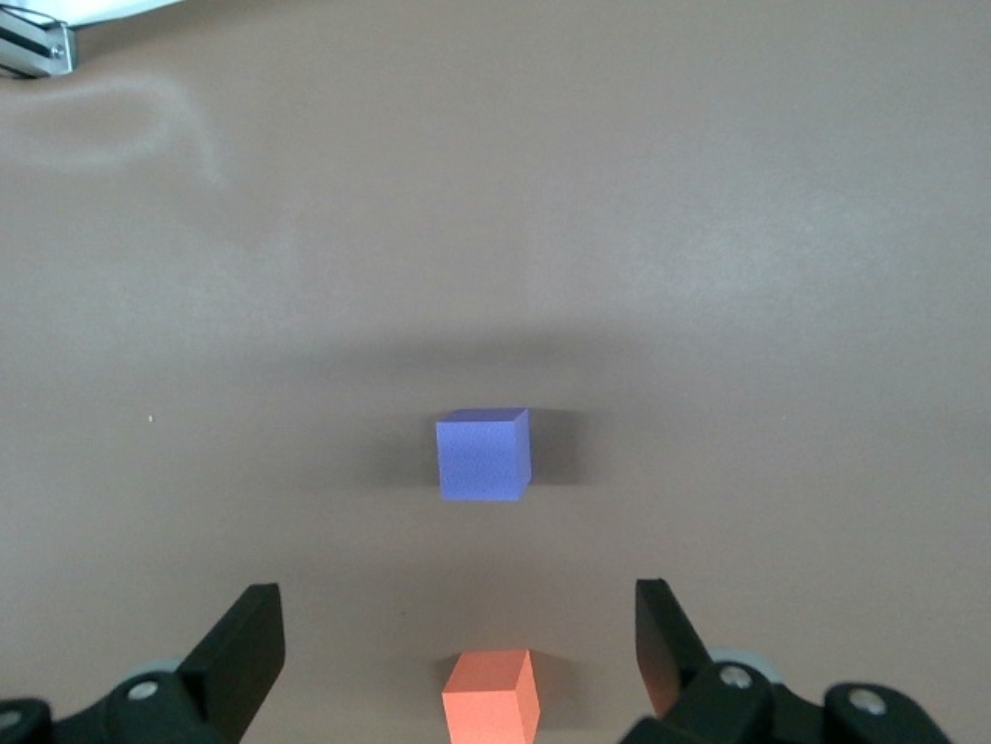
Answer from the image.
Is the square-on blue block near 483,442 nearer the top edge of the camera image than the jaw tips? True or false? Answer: true
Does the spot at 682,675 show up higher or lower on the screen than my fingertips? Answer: lower
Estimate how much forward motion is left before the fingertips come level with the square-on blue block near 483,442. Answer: 0.277 metres
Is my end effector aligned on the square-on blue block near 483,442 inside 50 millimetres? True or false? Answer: true
